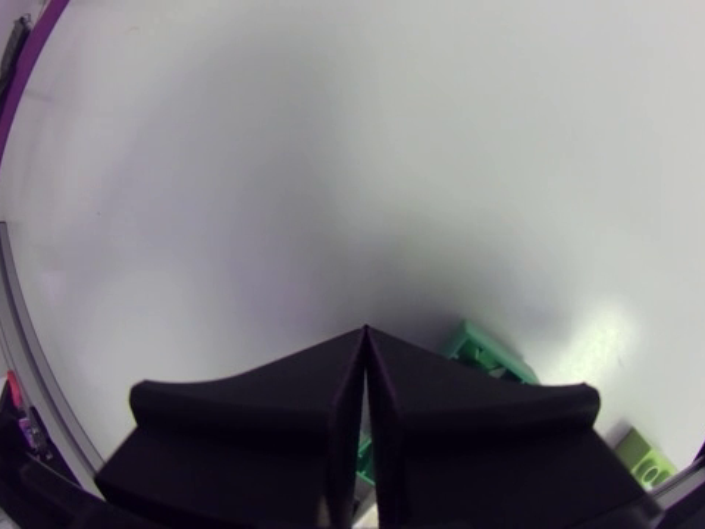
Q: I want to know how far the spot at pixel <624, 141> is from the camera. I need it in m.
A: 0.086 meters
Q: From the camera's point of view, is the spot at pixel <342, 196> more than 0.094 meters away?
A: yes
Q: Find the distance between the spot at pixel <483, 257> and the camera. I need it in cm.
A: 10.5 centimeters
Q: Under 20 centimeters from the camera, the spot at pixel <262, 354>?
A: yes
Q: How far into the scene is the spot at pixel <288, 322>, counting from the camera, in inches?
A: 5.1 inches
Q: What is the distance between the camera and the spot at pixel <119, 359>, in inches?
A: 6.7 inches
